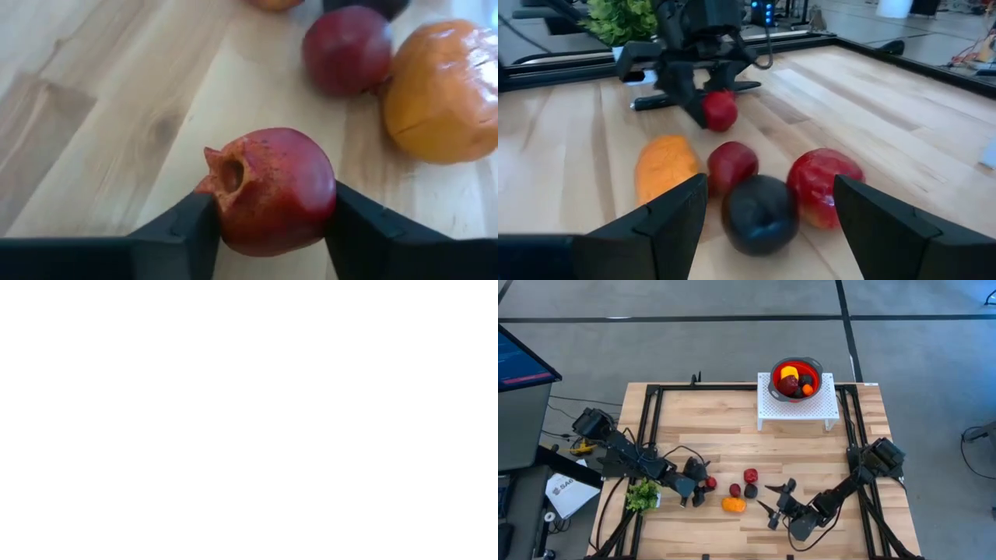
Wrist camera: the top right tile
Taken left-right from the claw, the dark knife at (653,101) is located 0.15 m left.
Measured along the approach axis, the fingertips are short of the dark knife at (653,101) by 0.27 m.
